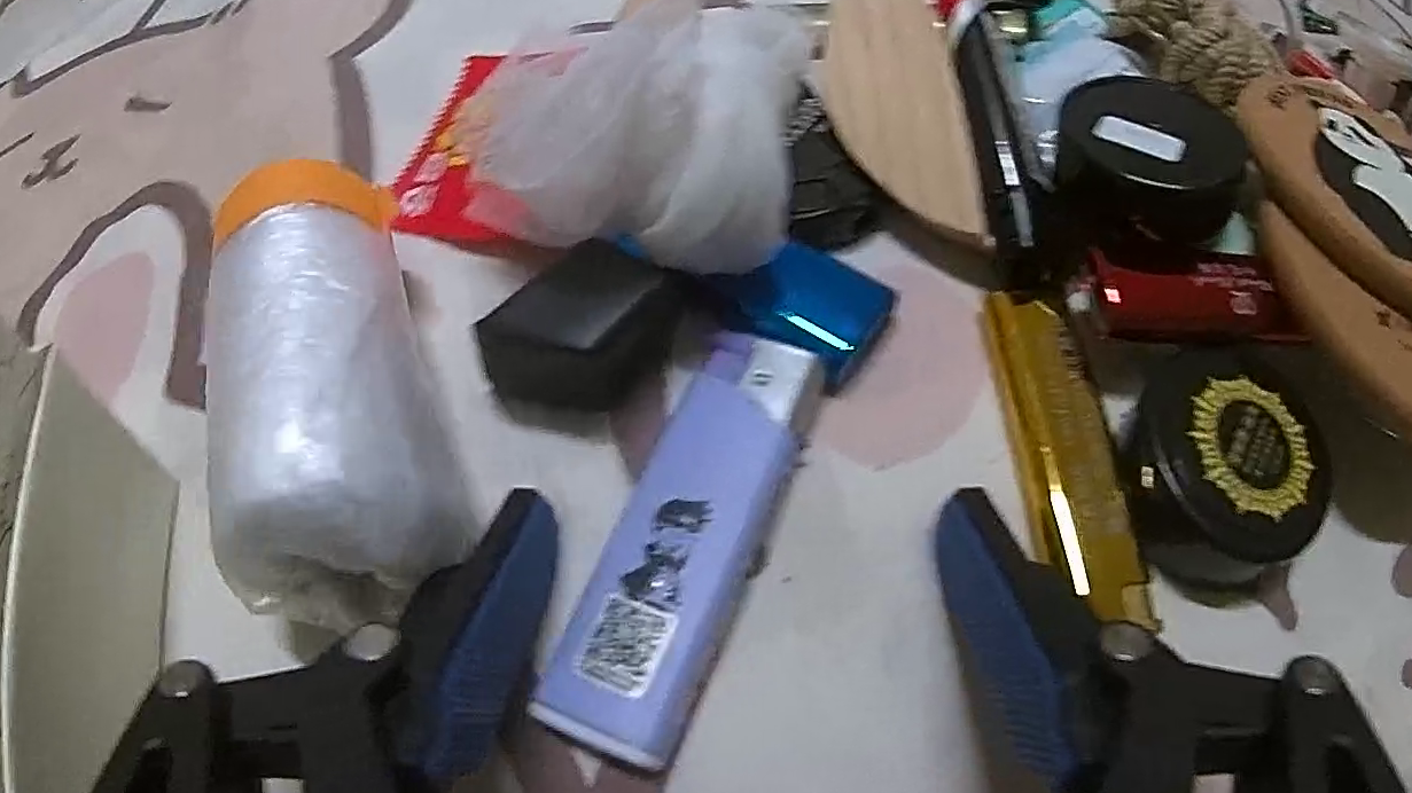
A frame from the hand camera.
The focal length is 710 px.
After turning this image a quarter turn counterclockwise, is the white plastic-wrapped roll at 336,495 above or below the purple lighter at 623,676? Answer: Below
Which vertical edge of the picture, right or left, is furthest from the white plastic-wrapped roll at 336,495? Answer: Right
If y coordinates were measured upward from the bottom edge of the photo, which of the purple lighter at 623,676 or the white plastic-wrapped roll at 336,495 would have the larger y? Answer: The white plastic-wrapped roll
